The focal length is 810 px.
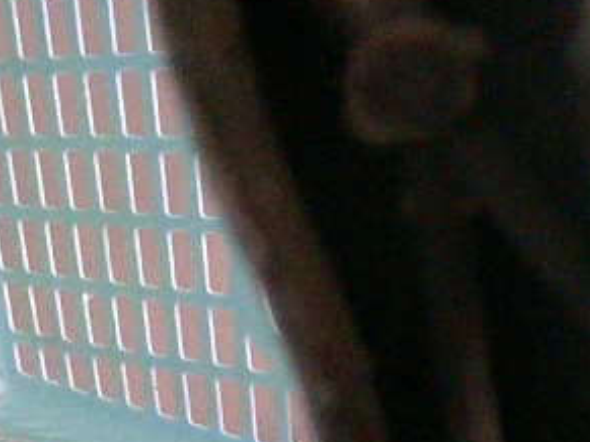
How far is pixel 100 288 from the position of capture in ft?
1.058

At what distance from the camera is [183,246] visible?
30.0cm

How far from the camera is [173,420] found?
31.8cm

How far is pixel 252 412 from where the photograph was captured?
0.982ft

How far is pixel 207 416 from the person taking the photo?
309 mm

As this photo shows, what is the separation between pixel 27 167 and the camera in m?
0.324
